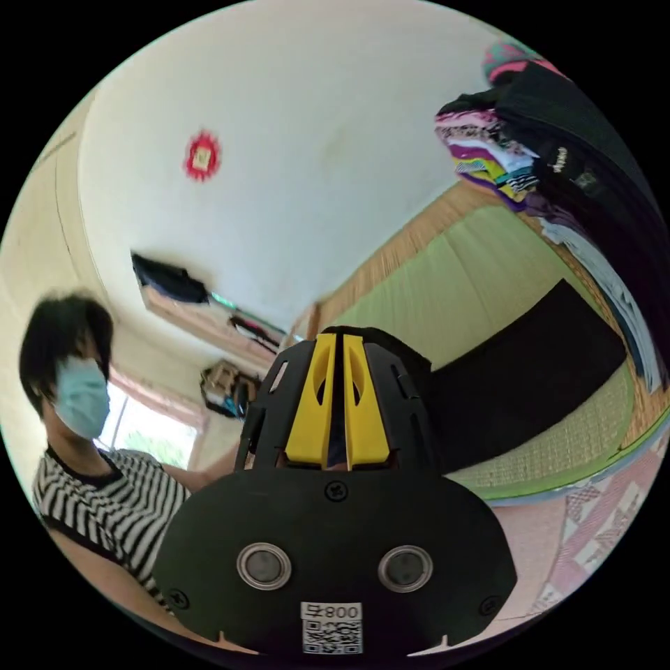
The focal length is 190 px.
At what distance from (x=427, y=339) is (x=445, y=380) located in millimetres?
150

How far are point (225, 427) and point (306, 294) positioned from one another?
306.3 cm

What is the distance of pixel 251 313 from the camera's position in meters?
1.674

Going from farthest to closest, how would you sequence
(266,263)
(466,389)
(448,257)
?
1. (266,263)
2. (448,257)
3. (466,389)

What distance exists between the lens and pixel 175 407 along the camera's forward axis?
2701mm

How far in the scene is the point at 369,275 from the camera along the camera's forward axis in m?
1.001

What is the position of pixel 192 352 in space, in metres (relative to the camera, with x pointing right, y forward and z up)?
(-2.251, 2.591, -0.177)

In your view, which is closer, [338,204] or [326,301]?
[338,204]

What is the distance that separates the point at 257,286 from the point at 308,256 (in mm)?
510

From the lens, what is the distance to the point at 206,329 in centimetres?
218.9

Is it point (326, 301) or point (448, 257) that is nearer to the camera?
point (448, 257)

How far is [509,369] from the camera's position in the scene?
11.16 inches

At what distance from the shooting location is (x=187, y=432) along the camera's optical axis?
2707 millimetres

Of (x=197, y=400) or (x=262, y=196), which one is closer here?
(x=262, y=196)

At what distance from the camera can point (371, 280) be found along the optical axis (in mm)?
954

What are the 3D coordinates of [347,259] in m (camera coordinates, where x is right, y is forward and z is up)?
(0.072, 1.131, 0.495)

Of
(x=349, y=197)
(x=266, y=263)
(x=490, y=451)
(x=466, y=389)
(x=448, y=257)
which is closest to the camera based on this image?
(x=490, y=451)

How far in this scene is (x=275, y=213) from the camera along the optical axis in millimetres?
918

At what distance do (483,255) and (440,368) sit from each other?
354 mm

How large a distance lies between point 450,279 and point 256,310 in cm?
154.0

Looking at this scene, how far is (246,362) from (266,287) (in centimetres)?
155.7

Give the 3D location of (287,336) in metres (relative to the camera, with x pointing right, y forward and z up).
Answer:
(-0.412, 1.650, 0.036)

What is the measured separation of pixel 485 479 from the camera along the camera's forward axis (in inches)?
8.88
